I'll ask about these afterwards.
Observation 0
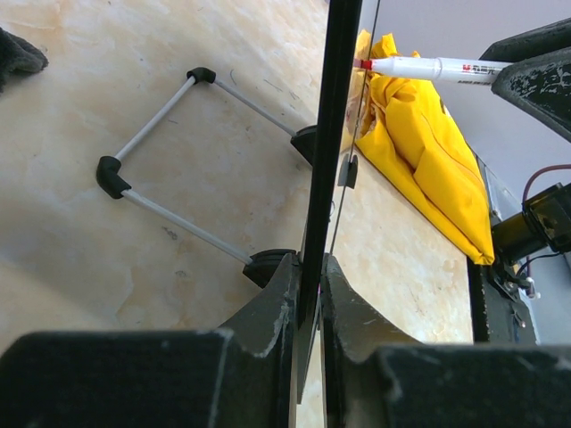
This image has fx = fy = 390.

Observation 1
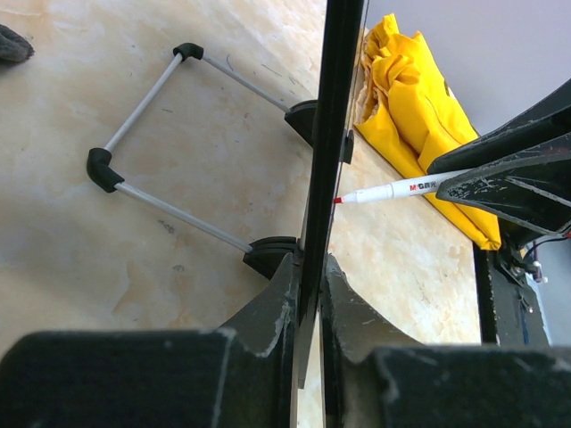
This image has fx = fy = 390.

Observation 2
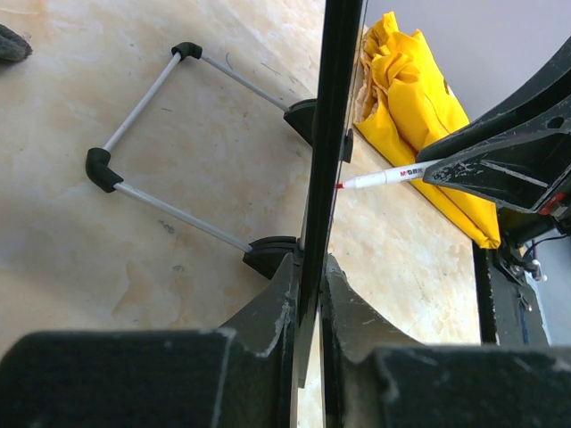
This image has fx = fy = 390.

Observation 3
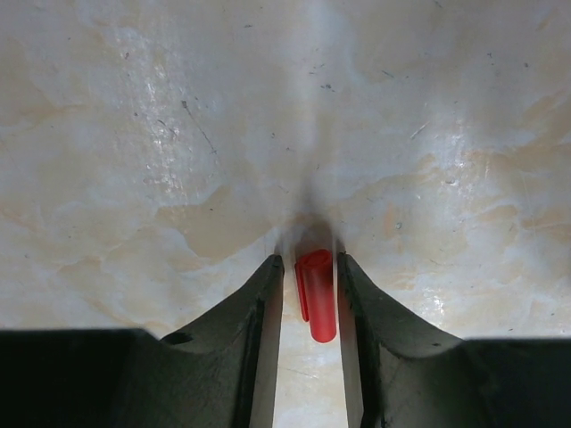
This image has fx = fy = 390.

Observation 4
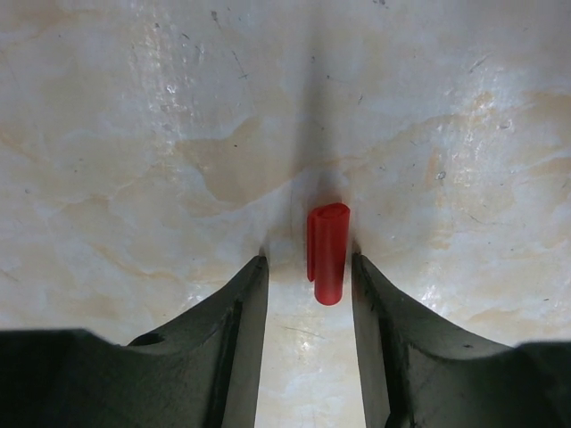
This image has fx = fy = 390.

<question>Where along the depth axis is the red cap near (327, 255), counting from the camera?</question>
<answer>around 139 mm</answer>
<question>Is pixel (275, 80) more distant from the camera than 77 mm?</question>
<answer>yes</answer>
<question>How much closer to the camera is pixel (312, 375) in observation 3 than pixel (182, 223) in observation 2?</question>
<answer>43 mm</answer>
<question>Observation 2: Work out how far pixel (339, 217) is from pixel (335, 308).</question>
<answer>around 236 mm</answer>
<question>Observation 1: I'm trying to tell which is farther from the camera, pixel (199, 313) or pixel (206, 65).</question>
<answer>pixel (206, 65)</answer>
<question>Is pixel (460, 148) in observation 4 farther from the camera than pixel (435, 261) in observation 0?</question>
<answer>no</answer>
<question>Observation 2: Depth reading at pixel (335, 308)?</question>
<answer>around 99 mm</answer>
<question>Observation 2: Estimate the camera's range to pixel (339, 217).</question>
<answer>around 331 mm</answer>
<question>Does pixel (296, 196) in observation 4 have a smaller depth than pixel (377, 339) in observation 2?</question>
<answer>no</answer>
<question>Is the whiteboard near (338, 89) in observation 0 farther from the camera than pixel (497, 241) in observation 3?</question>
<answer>no</answer>
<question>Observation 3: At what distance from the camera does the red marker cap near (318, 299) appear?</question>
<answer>around 151 mm</answer>
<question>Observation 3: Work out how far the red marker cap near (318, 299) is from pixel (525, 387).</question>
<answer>around 123 mm</answer>
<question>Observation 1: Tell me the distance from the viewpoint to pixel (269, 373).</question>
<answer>around 63 mm</answer>
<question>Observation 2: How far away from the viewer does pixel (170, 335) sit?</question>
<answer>around 35 mm</answer>
